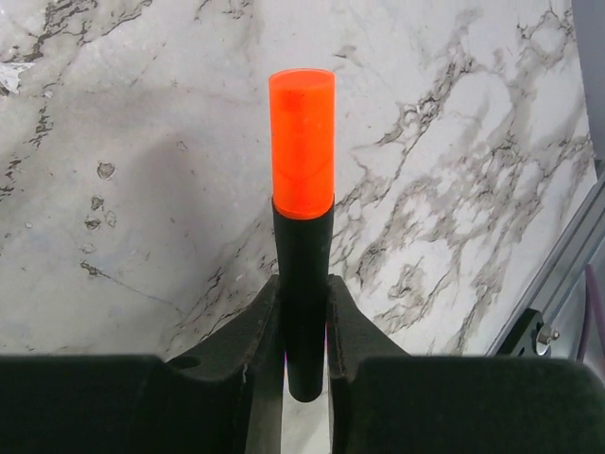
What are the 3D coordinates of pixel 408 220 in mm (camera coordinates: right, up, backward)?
(64, 4, -244)

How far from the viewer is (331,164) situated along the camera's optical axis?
100 mm

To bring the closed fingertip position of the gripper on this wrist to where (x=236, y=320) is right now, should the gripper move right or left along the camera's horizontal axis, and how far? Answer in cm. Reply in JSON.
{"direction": "left", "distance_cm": 1.8}

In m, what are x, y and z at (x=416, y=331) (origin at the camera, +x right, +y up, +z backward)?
(0.075, -0.068, -0.263)

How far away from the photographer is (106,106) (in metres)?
0.144

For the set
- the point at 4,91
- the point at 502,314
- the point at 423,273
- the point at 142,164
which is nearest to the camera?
the point at 4,91

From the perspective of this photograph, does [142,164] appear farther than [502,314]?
No

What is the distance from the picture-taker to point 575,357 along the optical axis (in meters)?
0.432

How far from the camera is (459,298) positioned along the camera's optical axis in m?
0.288

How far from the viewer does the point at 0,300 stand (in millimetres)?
135

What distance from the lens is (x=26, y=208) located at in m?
0.136

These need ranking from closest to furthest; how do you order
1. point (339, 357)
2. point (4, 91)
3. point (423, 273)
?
point (339, 357) < point (4, 91) < point (423, 273)

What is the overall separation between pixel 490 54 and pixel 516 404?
0.294 m

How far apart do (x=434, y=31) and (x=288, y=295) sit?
19.6 centimetres

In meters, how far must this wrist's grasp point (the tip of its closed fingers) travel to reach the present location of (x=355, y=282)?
0.082

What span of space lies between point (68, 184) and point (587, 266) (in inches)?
18.38

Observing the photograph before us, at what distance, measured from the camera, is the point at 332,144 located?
9.9 cm

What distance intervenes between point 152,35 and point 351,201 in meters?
0.117

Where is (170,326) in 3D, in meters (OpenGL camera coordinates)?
(-0.053, -0.040, -0.168)

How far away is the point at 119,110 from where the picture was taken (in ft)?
0.483

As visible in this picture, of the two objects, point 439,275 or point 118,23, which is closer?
point 118,23

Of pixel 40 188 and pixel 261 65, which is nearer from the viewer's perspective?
pixel 40 188

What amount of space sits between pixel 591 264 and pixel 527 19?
0.879ft

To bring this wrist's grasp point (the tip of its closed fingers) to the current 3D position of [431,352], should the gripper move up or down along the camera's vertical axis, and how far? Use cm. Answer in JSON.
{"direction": "down", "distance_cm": 6.6}

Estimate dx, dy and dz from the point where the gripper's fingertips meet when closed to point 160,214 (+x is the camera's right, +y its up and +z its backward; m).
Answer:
(-0.056, 0.025, -0.011)

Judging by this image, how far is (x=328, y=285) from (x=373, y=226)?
0.349 ft

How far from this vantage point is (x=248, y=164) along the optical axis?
178mm
